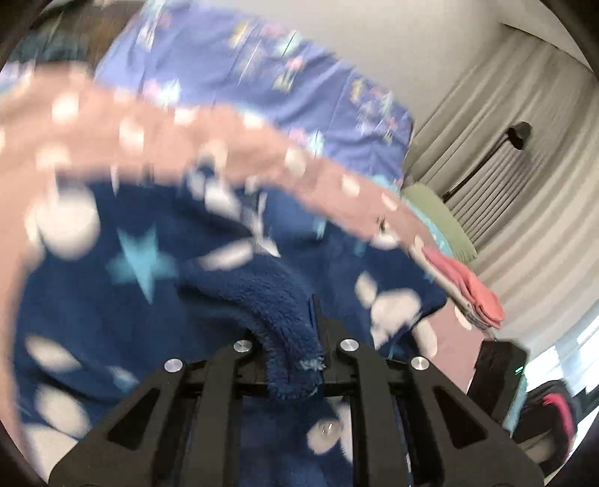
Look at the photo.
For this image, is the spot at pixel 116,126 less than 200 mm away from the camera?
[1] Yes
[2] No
[2]

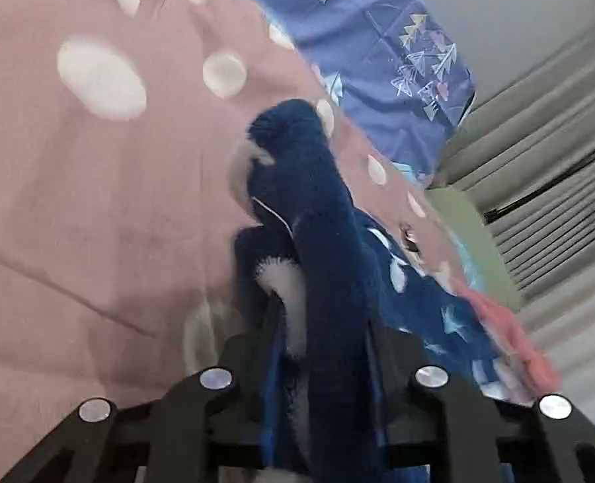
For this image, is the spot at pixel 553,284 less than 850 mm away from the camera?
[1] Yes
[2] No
[2]

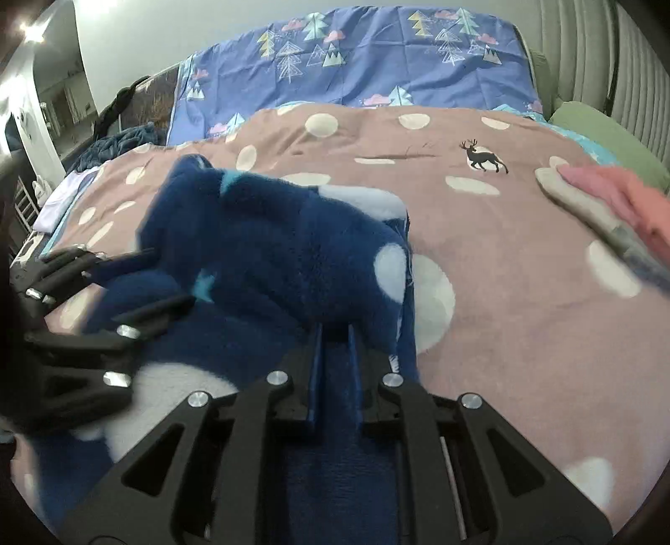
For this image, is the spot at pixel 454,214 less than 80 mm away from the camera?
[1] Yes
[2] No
[2]

